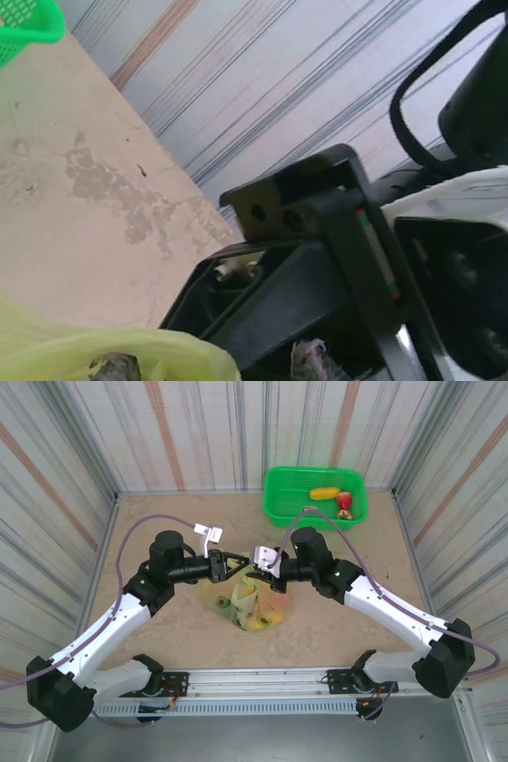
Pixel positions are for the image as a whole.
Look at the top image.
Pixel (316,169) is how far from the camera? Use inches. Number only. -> 5.5
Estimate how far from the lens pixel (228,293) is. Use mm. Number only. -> 159
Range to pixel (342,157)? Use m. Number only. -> 0.139
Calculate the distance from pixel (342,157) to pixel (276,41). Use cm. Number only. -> 60.0
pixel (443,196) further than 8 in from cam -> Nope
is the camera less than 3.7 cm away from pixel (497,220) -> Nope
